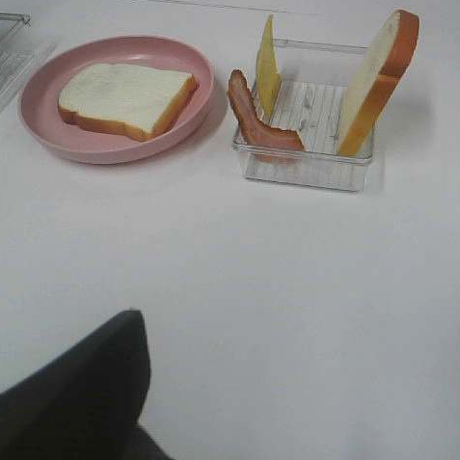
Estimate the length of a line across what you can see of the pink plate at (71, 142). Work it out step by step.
Real span ≈ 19.8 cm
Edges: (22, 117), (213, 82)
Apparent span = √((213 − 22)² + (117 − 82)²) = 194 px
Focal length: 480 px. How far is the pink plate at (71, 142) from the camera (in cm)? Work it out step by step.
Distance from the camera = focal length × real span / apparent span = 480 × 19.8 / 194 = 49.0 cm
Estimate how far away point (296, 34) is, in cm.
65.6
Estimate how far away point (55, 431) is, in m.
0.078
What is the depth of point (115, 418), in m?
0.100
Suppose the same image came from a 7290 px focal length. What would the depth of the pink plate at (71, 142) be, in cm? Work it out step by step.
Distance from the camera = focal length × real span / apparent span = 7290 × 19.8 / 194 = 744.0 cm
